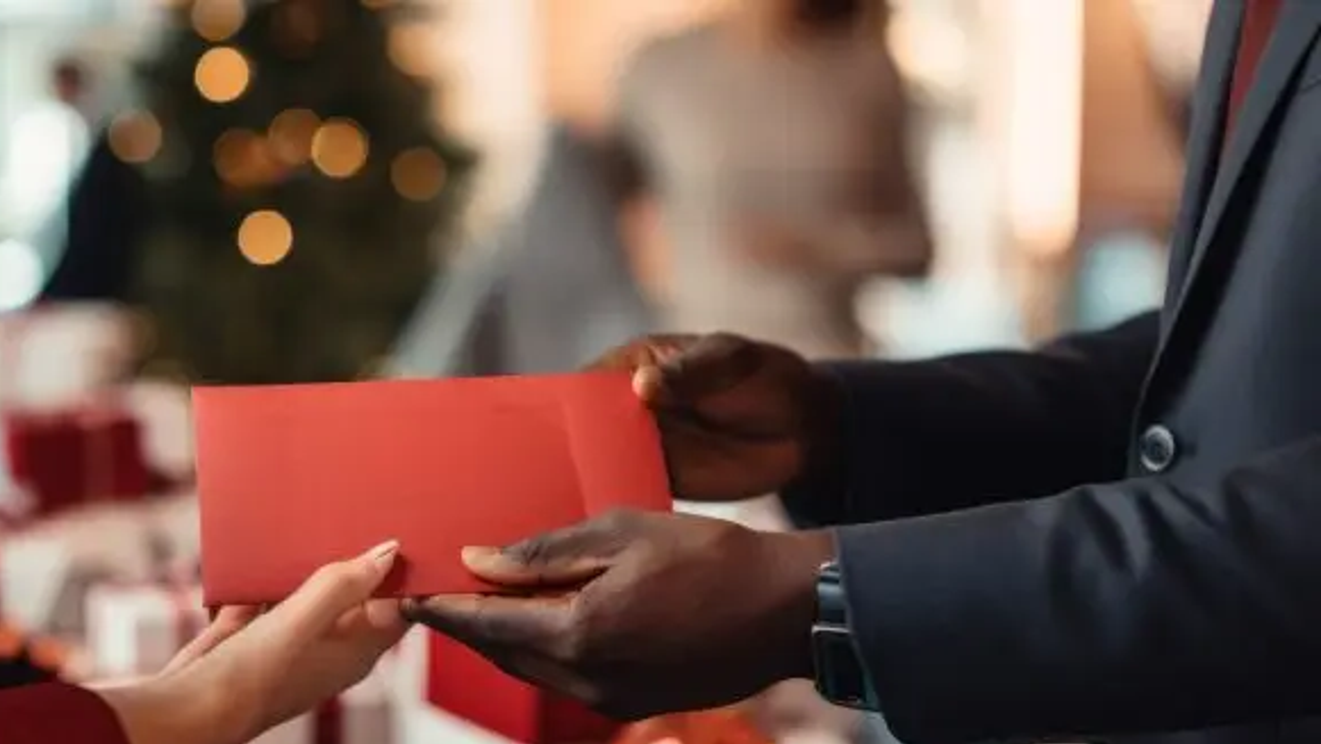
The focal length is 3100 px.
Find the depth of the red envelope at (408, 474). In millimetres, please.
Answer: 1414 mm
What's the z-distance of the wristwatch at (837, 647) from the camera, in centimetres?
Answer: 140.1 cm
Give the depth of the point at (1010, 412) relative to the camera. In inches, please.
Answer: 67.3 in
